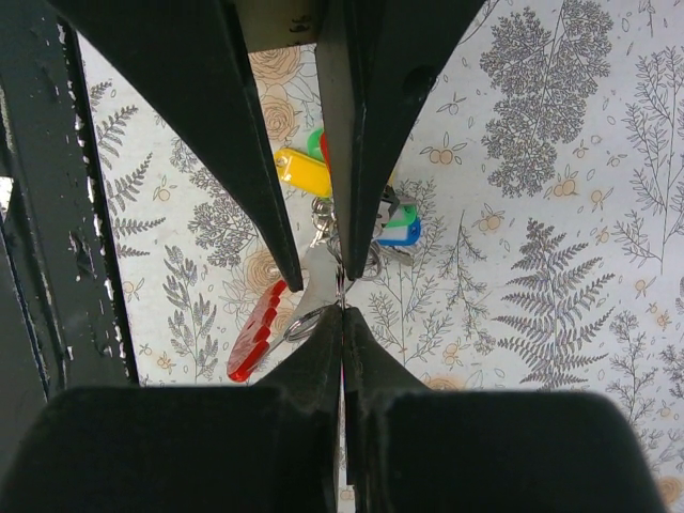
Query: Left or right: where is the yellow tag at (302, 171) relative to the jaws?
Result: Left.
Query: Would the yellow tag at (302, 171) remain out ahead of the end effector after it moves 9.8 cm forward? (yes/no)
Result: Yes.
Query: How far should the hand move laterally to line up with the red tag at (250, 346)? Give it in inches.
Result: Left by 1.7 in.
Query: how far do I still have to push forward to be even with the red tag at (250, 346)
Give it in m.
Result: 0.011 m.
